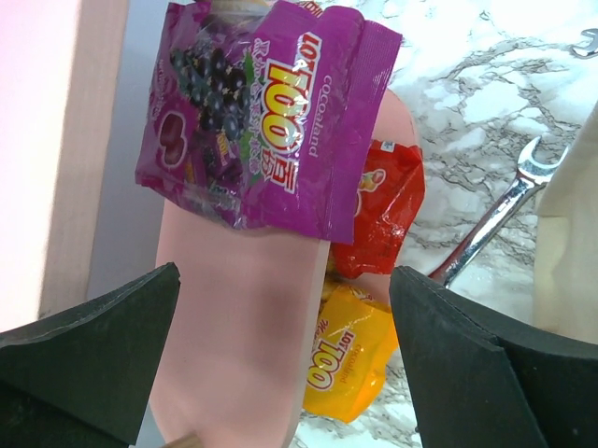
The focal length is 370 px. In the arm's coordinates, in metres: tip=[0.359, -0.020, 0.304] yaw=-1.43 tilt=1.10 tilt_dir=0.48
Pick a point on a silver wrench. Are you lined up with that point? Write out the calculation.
Silver wrench: at (533, 176)
Going straight down, the gripper lands at: (443, 272)
Offset right in the picture: about 0.088 m
Offset up in the picture: about 0.089 m
Picture right, in the arm's axes = (cos(yaw), sin(yaw)) = (cos(-1.43), sin(-1.43)) = (0.140, -0.990)
Picture up, in the arm's axes = (-sin(yaw), cos(yaw)) = (0.990, 0.140)
Move = offset right * picture right + offset up * picture up = 0.088 * (0.140, -0.990) + 0.089 * (0.990, 0.140) = (0.100, -0.075) m
Goal = tip + move = (0.359, -0.020) + (0.100, -0.075) = (0.459, -0.095) m
Length of the move = sqrt(0.100^2 + (-0.075)^2) = 0.125 m
Lined up (within 0.02 m)? 0.125 >= 0.02, so no
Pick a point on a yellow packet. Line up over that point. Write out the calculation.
Yellow packet: at (356, 343)
Going straight down, the gripper lands at: (443, 272)
Offset right in the picture: about -0.067 m
Offset up in the picture: about -0.068 m
Picture right, in the arm's axes = (cos(yaw), sin(yaw)) = (cos(-1.43), sin(-1.43)) = (0.140, -0.990)
Picture up, in the arm's axes = (-sin(yaw), cos(yaw)) = (0.990, 0.140)
Move = offset right * picture right + offset up * picture up = -0.067 * (0.140, -0.990) + (-0.068) * (0.990, 0.140) = (-0.077, 0.057) m
Goal = tip + move = (0.359, -0.020) + (-0.077, 0.057) = (0.282, 0.037) m
Length of the move = sqrt((-0.077)^2 + 0.057^2) = 0.096 m
Lined up to begin with (within 0.02 m)? 0.096 >= 0.02, so no
